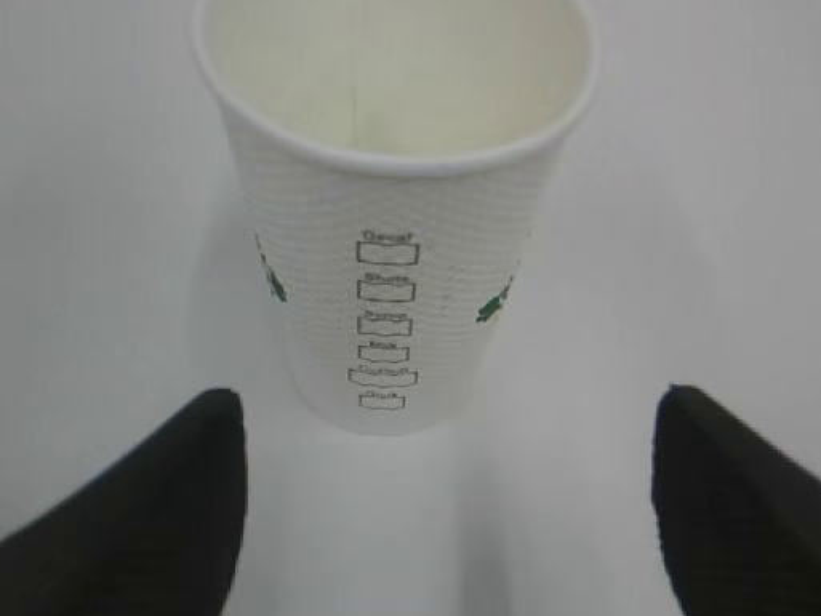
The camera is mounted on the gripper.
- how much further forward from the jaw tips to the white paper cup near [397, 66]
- roughly 0.116m
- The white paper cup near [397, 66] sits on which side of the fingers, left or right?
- left
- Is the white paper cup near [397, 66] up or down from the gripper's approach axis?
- up
